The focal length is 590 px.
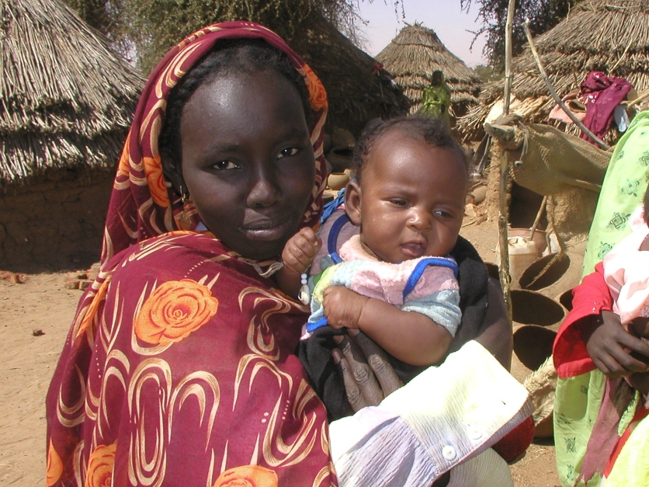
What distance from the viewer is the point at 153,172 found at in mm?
1494

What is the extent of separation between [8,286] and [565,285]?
6659 mm

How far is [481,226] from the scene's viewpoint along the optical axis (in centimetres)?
1011

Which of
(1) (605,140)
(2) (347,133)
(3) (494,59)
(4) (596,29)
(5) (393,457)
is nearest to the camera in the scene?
(5) (393,457)

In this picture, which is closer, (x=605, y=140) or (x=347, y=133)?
(x=605, y=140)

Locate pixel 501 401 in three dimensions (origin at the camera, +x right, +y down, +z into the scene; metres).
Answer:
(0.36, 0.32, 1.19)

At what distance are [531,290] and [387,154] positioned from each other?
410 cm

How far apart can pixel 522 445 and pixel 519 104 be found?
8.84m

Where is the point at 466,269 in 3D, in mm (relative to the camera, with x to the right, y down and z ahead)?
(354, 66, 1456)

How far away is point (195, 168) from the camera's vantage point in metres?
1.37

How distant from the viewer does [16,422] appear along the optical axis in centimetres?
468

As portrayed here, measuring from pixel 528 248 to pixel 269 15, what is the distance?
8.43 metres

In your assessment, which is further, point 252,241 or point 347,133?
point 347,133

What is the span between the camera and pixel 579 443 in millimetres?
2492

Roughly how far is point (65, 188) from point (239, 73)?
8023 millimetres

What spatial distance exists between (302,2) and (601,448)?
461 inches

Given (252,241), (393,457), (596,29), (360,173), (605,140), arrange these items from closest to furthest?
(393,457) → (252,241) → (360,173) → (605,140) → (596,29)

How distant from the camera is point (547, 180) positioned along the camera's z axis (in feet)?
12.1

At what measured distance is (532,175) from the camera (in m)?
3.60

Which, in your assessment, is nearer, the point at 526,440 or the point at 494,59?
the point at 526,440

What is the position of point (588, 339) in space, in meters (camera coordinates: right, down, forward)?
(0.85, 0.31, 1.86)

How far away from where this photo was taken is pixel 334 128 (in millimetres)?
14247

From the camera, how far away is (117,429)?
50.2 inches
